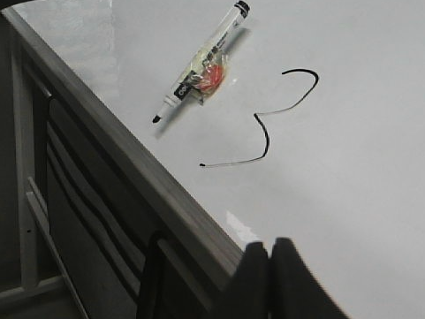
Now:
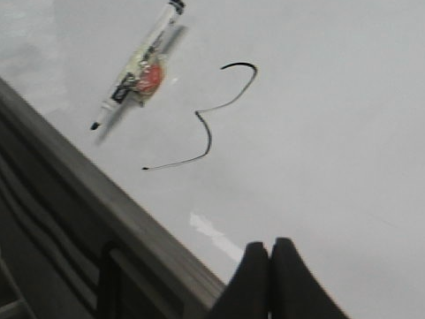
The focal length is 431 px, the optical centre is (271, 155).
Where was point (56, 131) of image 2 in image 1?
[118, 121]
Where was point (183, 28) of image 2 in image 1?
[245, 31]
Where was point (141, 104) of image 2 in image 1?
[201, 102]
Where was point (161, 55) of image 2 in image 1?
[223, 55]
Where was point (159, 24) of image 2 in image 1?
[224, 25]
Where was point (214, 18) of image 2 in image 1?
[277, 22]
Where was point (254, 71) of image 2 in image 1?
[316, 78]
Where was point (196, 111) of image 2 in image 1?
[255, 114]
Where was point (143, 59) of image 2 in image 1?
[206, 59]
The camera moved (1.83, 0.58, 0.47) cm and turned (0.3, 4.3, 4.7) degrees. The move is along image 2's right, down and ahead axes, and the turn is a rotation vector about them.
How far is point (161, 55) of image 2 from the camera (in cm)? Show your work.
Same point in image 1: (223, 55)
Lens distortion: small
With the camera's turn undone = (223, 55) rotated by (-0.3, -4.3, -4.7) degrees = (182, 62)
Parallax in x = 182 - 161 = 21 px
Pixels from centre = 182 - 271 = -89 px
Depth = (focal length · move right - pixels from centre · move ahead) / parallax = (431 · 1.83 - (-89) · 0.47) / 21 = (788.73 - (-41.83)) / 21 = 830.56 / 21 = 39.6 cm
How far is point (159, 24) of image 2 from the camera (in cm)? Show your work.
Same point in image 1: (224, 25)
Lens distortion: small
With the camera's turn undone = (224, 25) rotated by (-0.3, -4.3, -4.7) degrees = (180, 32)
Parallax in x = 180 - 159 = 21 px
Pixels from centre = 180 - 271 = -91 px
Depth = (focal length · move right - pixels from centre · move ahead) / parallax = (431 · 1.83 - (-91) · 0.47) / 21 = (788.73 - (-42.77)) / 21 = 831.5 / 21 = 39.6 cm
